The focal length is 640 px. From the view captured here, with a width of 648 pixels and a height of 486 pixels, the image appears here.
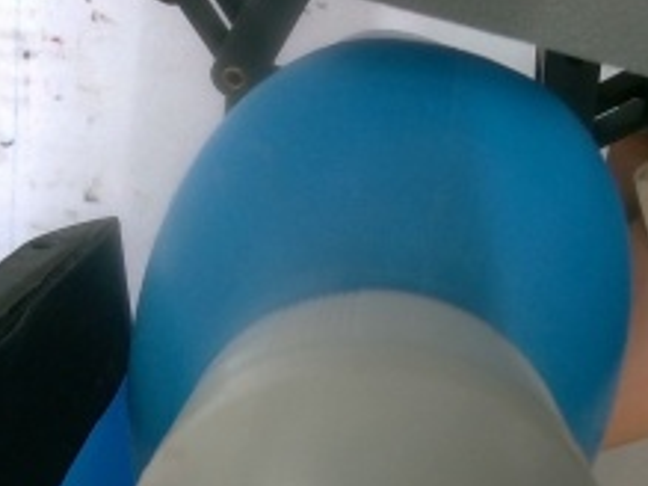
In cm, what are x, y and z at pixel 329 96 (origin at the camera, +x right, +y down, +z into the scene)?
(0.1, -1.9, 8.4)

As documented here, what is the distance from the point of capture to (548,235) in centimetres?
7.9

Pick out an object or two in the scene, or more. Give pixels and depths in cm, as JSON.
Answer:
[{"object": "grey cap", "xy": [380, 437], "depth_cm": 5.0}]

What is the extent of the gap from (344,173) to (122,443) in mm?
235

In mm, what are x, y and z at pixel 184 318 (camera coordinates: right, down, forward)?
(-17, 9, 82)

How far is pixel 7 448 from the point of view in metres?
0.07

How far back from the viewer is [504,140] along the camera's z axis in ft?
0.27

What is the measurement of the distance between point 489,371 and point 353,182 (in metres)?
0.03

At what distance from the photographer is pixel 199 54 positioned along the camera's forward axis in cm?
31.2

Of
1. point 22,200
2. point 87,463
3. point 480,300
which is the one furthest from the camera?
point 22,200

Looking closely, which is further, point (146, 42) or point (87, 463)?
point (146, 42)

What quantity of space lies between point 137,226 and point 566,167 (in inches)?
11.29

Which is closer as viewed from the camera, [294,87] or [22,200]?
[294,87]

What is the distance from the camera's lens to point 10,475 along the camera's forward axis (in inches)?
2.93

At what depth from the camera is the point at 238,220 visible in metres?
0.08

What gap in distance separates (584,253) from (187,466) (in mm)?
56

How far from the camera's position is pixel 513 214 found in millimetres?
78

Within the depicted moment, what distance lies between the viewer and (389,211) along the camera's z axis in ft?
0.25
